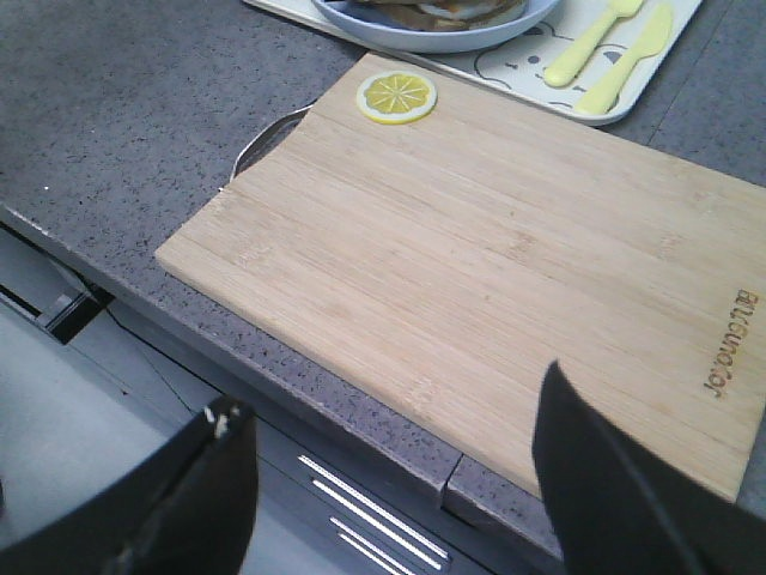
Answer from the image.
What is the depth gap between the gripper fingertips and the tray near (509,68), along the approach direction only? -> Roughly 39.7 centimetres ahead of the tips.
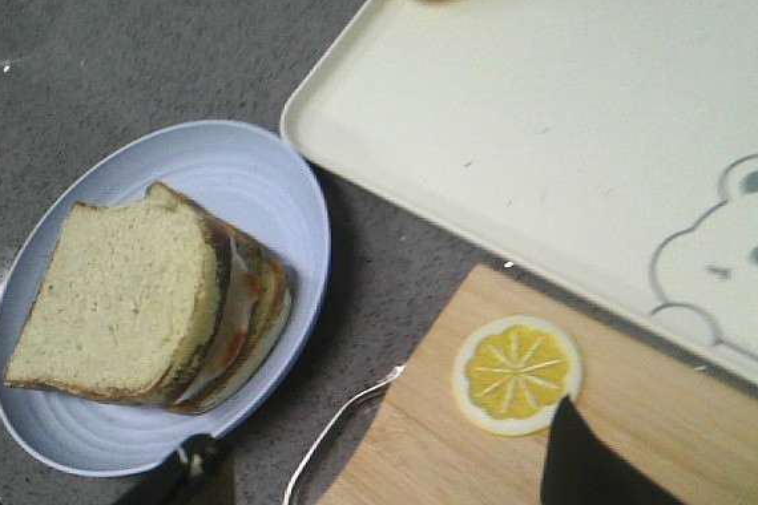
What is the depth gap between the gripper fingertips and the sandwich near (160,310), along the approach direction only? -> Roughly 20.1 centimetres ahead of the tips.
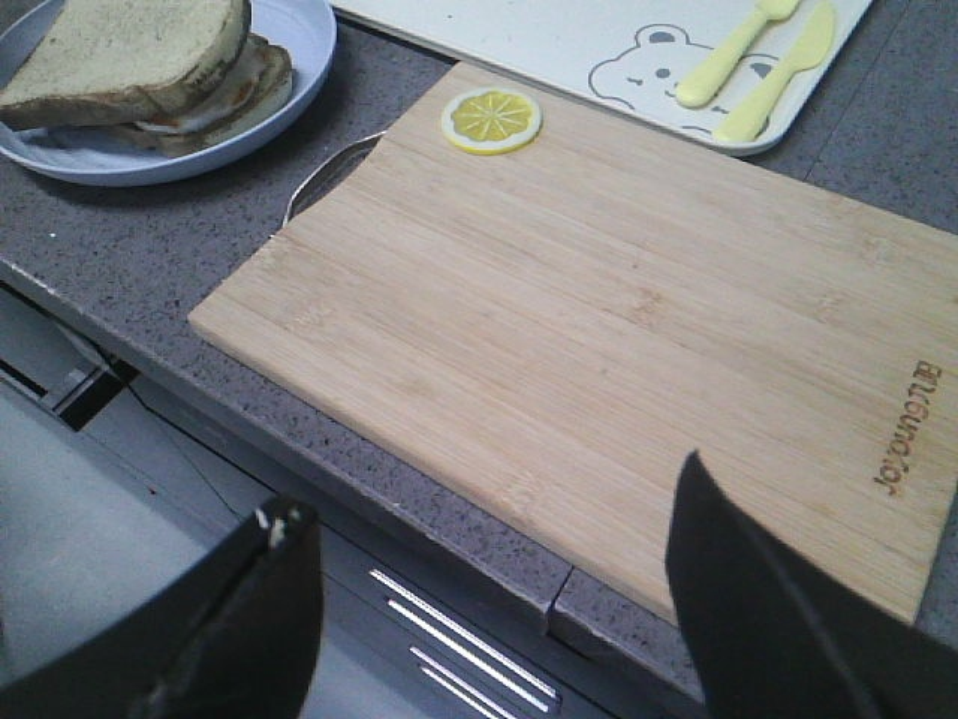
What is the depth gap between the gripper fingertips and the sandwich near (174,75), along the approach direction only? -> Roughly 32.1 centimetres ahead of the tips.
